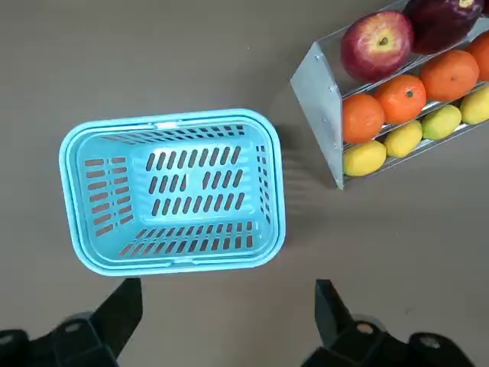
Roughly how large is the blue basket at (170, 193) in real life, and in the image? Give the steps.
Real span ≈ 32.3 cm
Edge pixels: (65, 202), (282, 185)
Apparent span = √((282 − 65)² + (202 − 185)²) = 218 px
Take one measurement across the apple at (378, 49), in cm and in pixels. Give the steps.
Real span ≈ 6.9 cm
Edge pixels: (363, 18), (391, 73)
Apparent span = √((391 − 363)² + (73 − 18)²) = 62 px
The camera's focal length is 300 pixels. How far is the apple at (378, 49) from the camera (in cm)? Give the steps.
Distance = focal length × real span / apparent span = 300 × 6.9 / 62 = 33.4 cm
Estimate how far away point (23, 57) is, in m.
0.581
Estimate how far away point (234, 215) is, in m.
0.614
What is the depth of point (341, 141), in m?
0.442
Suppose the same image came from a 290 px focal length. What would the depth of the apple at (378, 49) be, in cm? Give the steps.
Distance = focal length × real span / apparent span = 290 × 6.9 / 62 = 32.3 cm
